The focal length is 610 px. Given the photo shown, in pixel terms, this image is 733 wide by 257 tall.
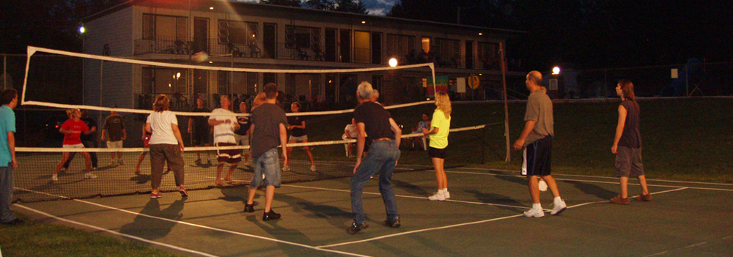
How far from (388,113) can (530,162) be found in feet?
6.79

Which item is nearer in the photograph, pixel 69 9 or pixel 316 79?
pixel 316 79

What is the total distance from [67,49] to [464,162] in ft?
131

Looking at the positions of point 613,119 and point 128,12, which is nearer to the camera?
point 613,119

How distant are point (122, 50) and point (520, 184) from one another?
2818 cm

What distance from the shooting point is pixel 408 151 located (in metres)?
20.6

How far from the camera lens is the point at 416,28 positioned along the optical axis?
43656mm

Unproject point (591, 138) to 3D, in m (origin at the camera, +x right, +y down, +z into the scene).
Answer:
(6.93, 0.29, 18.73)

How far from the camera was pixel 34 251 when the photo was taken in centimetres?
598

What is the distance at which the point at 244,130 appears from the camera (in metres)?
15.0

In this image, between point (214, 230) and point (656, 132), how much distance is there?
15.4 meters

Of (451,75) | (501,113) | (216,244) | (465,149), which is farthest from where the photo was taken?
(451,75)

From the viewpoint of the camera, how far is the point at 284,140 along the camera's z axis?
27.0ft

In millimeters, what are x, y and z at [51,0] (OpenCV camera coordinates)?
(-24508, -9986, 47312)

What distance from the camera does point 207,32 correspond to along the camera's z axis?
35344 millimetres

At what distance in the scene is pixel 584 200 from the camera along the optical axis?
31.0 feet

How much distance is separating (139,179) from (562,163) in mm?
10653

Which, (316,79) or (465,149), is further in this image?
(316,79)

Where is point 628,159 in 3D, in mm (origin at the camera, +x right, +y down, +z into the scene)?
(3934, 473, 9125)

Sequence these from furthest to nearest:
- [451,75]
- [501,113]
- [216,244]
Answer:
1. [451,75]
2. [501,113]
3. [216,244]

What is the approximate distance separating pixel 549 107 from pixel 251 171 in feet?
30.4

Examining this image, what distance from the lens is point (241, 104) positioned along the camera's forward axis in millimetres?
14750

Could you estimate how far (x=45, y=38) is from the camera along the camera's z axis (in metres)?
45.2
